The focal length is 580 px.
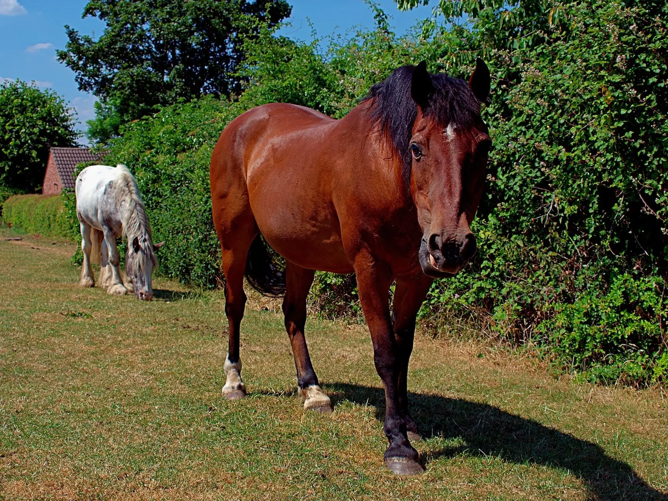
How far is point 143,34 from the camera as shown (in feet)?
113

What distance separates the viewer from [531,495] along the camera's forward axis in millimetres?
3043

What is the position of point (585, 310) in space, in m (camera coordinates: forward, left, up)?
(4.99, -2.17, -0.52)

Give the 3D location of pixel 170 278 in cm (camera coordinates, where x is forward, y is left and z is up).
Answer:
(1161, 329, -55)

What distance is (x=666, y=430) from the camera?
13.4 feet

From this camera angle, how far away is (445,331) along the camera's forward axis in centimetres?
654

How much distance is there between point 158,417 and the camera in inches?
164

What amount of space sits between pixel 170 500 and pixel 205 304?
21.1 feet

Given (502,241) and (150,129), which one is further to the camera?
(150,129)

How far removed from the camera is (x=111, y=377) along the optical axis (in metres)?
5.20

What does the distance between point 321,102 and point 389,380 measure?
669 cm

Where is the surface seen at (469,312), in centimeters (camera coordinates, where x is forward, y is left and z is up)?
(638, -149, -69)

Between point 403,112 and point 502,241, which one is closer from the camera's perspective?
point 403,112

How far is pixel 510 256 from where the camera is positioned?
564 cm

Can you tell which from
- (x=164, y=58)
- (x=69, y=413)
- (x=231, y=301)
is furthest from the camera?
(x=164, y=58)

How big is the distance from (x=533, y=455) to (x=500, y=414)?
0.81 meters

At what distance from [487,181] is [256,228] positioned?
2370mm

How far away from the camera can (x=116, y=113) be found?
3953cm

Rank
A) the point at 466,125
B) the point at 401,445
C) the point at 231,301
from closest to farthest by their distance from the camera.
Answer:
the point at 466,125 → the point at 401,445 → the point at 231,301

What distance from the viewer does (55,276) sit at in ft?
38.7

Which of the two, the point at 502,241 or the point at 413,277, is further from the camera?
the point at 502,241

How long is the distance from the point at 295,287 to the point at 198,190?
591cm

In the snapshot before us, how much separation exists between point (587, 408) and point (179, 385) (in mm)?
3359
